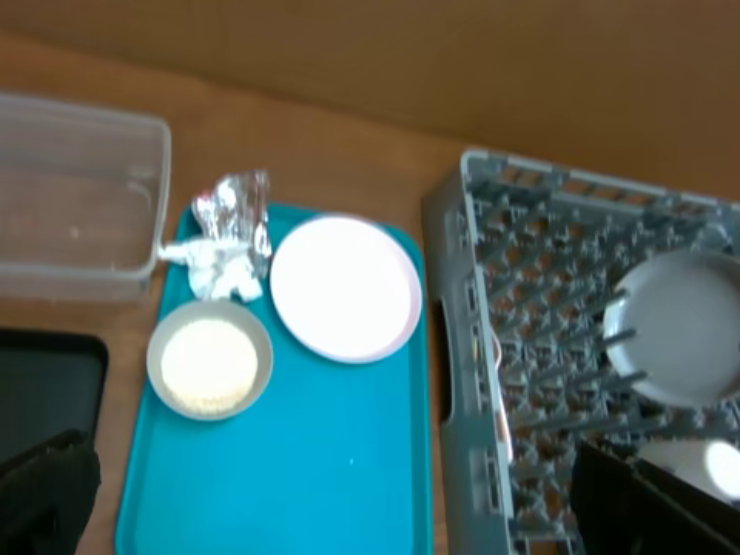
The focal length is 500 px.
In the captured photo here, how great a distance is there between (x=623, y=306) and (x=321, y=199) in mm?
399

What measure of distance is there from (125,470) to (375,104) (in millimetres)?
568

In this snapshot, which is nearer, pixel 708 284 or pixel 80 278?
pixel 80 278

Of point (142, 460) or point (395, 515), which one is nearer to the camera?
point (142, 460)

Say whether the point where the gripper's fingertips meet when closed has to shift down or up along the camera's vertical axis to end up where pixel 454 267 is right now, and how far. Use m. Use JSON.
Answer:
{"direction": "up", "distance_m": 0.046}

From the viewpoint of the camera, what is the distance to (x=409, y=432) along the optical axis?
56.3 centimetres

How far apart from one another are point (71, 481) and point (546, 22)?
68.8cm

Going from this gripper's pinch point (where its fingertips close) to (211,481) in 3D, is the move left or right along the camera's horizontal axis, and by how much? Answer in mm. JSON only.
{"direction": "left", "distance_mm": 146}

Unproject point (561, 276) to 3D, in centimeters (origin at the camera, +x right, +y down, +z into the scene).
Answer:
(26.8, -0.1, 72.3)

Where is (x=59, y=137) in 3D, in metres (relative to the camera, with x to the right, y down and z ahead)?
(-0.331, -0.149, 0.509)

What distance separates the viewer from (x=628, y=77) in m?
0.691

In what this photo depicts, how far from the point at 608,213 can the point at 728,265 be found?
0.203 m

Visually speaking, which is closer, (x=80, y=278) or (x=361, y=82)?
(x=80, y=278)

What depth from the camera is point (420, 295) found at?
620 millimetres

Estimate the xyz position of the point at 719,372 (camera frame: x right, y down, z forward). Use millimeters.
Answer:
(371, 101, 556)

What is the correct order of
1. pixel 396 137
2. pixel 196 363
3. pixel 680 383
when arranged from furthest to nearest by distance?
1. pixel 396 137
2. pixel 680 383
3. pixel 196 363

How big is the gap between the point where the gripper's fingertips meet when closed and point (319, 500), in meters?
0.449

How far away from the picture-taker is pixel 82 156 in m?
0.536

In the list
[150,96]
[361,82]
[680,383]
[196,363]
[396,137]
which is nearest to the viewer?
[196,363]

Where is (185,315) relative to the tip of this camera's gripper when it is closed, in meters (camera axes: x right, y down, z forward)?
(-0.180, 0.004, 0.404)

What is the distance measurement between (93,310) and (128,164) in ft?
0.564

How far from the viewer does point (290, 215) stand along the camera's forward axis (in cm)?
62.1

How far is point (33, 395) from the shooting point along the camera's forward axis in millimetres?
450

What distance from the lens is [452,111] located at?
745 mm

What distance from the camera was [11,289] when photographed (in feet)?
1.493

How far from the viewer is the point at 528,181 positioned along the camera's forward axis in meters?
0.695

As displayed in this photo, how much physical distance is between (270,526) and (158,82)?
1.859 feet
